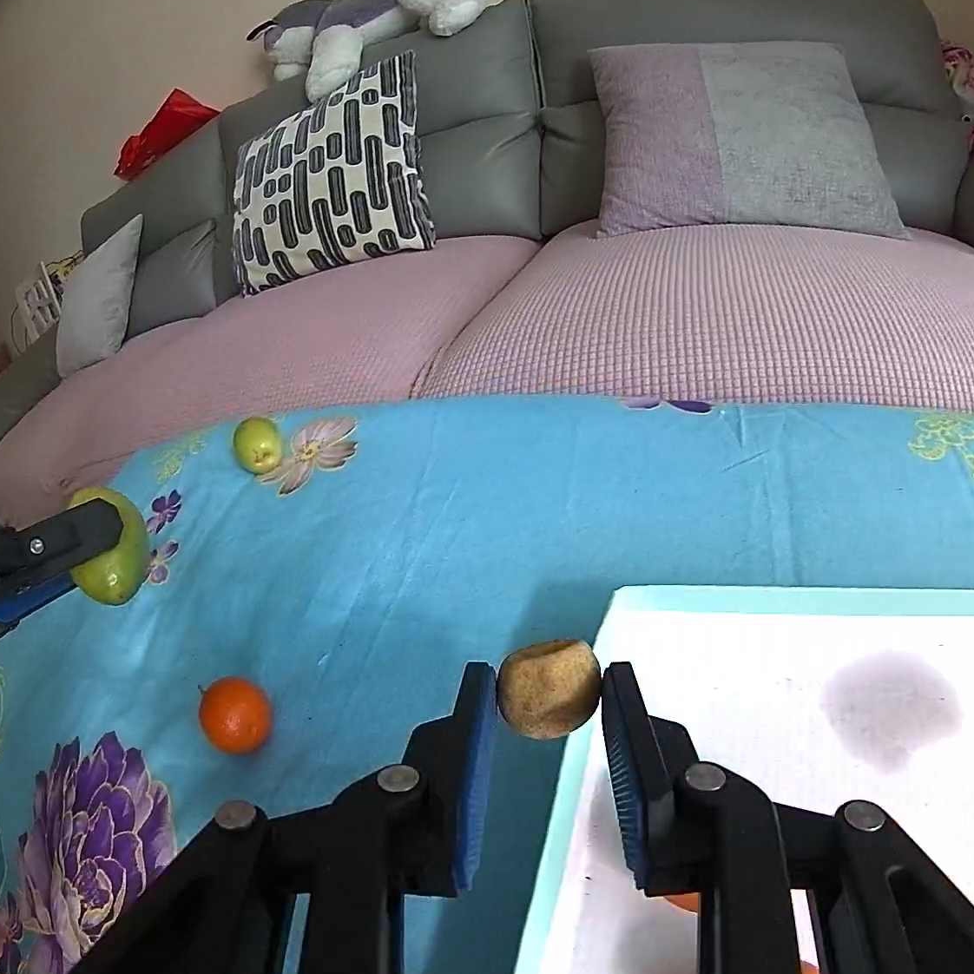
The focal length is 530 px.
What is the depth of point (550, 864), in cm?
13.2
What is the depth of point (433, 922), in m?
0.145
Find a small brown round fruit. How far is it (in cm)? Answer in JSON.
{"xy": [547, 682], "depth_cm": 11.2}
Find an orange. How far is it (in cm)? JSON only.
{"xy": [233, 710], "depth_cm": 19.5}
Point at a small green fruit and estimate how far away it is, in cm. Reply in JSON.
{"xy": [258, 444], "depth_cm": 34.1}
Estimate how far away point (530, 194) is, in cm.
76.1
